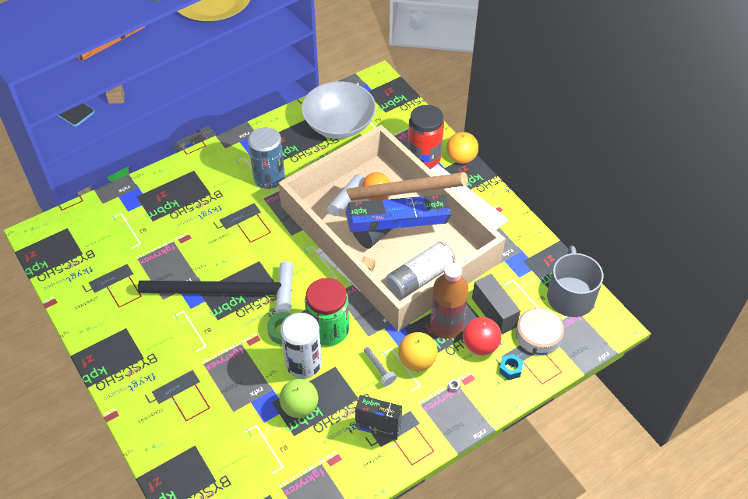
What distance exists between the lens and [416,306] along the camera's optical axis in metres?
1.747

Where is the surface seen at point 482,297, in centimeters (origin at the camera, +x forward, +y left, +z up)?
(176.3, -20.1, -8.9)

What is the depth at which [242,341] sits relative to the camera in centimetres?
175.5

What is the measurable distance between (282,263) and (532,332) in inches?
19.31

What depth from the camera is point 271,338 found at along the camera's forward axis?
5.746 ft

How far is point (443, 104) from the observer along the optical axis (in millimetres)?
3240

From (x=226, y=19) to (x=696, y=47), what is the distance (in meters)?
1.355

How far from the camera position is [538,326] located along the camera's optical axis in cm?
173.5

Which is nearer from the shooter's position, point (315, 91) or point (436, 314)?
point (436, 314)

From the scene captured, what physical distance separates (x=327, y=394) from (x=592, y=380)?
1140 mm

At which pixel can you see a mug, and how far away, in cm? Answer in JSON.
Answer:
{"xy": [574, 279], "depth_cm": 183.6}

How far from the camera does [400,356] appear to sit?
1694 mm

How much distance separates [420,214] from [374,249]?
127mm

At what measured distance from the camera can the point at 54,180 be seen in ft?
8.651

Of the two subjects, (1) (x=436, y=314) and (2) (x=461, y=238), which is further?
(2) (x=461, y=238)

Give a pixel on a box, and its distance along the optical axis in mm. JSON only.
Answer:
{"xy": [378, 417], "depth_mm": 1589}

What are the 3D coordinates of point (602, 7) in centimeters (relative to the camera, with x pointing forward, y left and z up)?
(190.2, -45.7, 48.3)

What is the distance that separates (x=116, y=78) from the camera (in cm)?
247.1

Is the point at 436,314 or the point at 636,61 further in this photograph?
the point at 636,61
